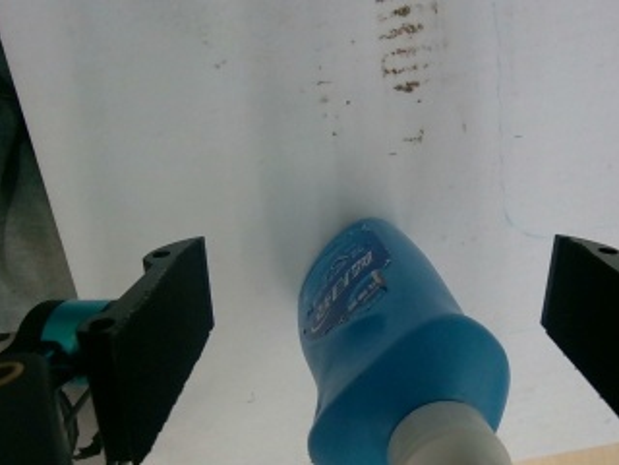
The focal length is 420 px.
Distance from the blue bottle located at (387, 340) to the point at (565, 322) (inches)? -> ~2.4 inches
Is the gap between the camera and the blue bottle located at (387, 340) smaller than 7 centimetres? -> nope
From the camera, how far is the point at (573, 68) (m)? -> 0.274 metres.
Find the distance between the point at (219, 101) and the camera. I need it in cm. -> Maybe 27.0 centimetres.
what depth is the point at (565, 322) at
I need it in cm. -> The camera is 9.2 centimetres from the point at (565, 322).
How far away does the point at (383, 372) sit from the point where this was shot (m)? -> The camera is 0.135 metres from the point at (383, 372).
